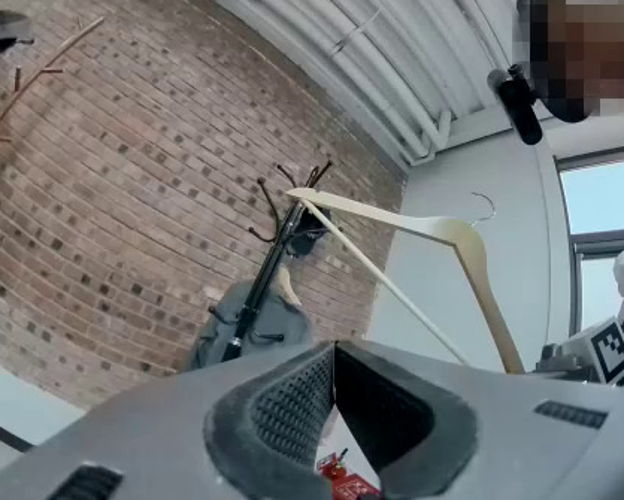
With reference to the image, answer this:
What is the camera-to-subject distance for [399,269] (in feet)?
4.961

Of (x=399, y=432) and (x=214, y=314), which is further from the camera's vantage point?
(x=214, y=314)

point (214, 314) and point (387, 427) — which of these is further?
point (214, 314)

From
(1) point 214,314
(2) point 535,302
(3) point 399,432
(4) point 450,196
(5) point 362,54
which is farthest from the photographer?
(4) point 450,196

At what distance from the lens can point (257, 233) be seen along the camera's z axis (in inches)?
42.58

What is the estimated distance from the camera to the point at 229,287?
0.959 meters

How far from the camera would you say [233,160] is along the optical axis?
102.6cm

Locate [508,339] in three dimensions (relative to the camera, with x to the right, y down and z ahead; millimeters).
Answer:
(213, 104, 190)

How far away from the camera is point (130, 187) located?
78.3 centimetres

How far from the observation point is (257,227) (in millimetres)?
1094

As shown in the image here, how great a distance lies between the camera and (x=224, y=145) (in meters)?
0.999

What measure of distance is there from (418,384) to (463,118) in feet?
6.802

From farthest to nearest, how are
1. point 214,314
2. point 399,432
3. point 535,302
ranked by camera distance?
point 535,302
point 214,314
point 399,432

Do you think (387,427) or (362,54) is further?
(362,54)

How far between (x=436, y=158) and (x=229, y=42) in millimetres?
1756

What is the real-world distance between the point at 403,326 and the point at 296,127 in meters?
1.382

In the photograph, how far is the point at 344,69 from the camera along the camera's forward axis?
110.1 cm

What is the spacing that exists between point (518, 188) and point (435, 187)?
621mm

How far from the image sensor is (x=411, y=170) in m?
1.815

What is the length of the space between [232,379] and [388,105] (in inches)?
62.88

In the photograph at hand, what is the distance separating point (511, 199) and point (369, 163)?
0.996 metres

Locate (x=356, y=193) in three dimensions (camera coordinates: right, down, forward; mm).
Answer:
(295, -383, 1464)

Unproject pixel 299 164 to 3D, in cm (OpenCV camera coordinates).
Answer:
(-7.7, -48.4, 122.8)
